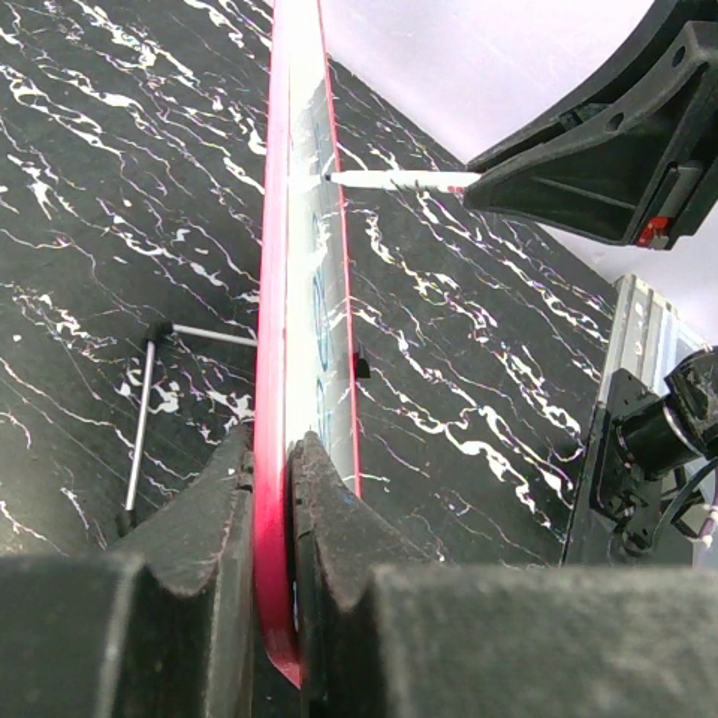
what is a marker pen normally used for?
it's used for writing or drawing on a surface.

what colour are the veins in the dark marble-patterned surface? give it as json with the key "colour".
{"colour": "white"}

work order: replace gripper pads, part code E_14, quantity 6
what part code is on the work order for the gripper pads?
E_14

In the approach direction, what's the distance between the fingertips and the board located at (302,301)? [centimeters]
The board located at (302,301) is 2.5 cm ahead.

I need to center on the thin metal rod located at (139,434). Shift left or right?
I'm going with left.

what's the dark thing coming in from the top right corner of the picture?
it's a black robot gripper.

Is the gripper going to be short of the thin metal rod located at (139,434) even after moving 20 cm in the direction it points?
no

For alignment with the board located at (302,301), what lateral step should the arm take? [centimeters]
0.7 cm right to line up with the board located at (302,301).

